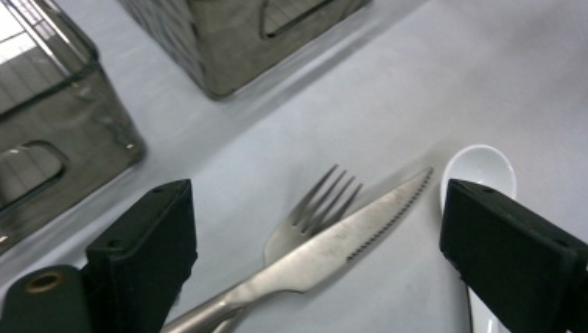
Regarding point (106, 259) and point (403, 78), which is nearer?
point (106, 259)

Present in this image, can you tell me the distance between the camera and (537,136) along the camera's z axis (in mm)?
222

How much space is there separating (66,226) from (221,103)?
4.17 inches

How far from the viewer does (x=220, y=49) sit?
0.543ft

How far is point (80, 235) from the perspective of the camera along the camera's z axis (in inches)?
6.54

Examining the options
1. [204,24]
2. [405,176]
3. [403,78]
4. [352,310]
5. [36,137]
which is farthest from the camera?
[403,78]

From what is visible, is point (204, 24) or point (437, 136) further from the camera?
point (437, 136)

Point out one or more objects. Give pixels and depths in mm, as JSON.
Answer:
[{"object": "fork", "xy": [305, 221], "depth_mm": 182}]

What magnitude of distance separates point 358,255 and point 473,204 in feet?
0.340

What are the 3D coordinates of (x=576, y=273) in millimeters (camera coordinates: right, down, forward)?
(52, 20, 62)

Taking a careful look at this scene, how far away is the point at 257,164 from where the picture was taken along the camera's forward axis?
192 millimetres

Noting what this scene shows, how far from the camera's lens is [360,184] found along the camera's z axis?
0.195 m

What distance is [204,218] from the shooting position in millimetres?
177

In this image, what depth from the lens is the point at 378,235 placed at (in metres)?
0.169

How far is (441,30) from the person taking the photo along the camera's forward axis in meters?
0.250

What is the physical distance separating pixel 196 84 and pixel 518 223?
18.6cm

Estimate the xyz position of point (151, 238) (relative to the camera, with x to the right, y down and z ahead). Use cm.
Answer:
(-3.0, 1.5, 7.0)

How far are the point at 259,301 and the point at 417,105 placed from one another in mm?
155
